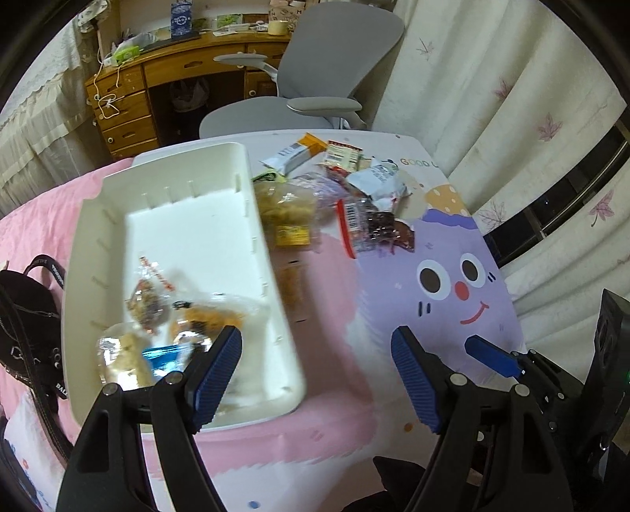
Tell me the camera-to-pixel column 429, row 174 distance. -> around 45.5 cm
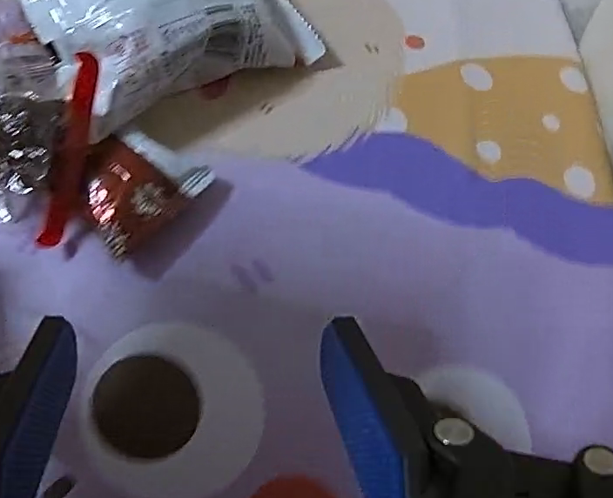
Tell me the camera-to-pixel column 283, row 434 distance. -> around 17.8 cm
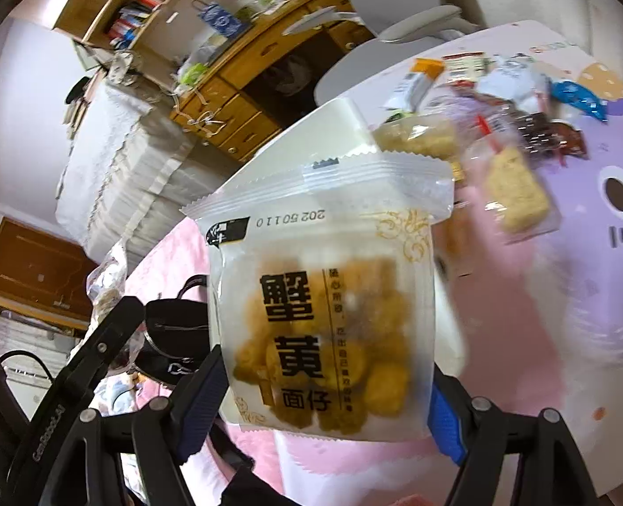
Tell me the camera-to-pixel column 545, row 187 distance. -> around 18.8 cm
